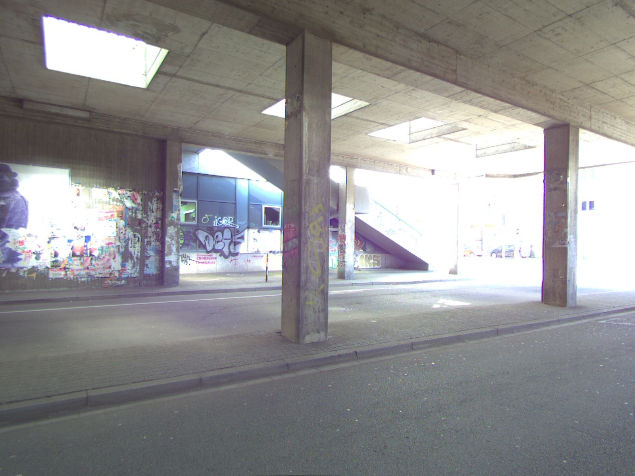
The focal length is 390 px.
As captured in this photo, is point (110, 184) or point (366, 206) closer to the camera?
point (110, 184)

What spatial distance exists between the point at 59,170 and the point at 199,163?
6151 mm

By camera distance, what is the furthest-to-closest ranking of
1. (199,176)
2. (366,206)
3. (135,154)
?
(366,206) > (199,176) > (135,154)

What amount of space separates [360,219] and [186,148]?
850cm

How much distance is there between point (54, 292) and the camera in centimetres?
977

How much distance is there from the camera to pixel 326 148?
543 cm

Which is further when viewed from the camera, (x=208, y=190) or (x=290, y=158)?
(x=208, y=190)

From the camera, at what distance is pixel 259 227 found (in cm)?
1785

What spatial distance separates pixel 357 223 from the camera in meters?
19.7

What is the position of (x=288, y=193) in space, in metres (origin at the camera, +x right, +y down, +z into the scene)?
(-0.41, -0.59, 5.40)

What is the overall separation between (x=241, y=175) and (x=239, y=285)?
6.55m

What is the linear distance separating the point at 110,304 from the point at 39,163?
4.76m

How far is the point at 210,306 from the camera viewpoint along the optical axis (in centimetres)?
857

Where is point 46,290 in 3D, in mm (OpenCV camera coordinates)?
(-7281, 1346, 10171)

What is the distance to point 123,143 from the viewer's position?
11532 millimetres

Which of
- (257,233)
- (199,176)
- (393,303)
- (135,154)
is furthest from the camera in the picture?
(257,233)

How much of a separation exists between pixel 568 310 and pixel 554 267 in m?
1.24

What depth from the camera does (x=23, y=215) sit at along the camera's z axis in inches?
399

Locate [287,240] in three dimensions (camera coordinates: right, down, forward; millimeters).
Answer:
(-418, 33, 5366)

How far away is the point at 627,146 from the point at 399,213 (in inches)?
477

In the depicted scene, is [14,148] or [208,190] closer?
[14,148]

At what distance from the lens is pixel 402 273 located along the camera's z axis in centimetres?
1784

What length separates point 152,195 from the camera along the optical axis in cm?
1200
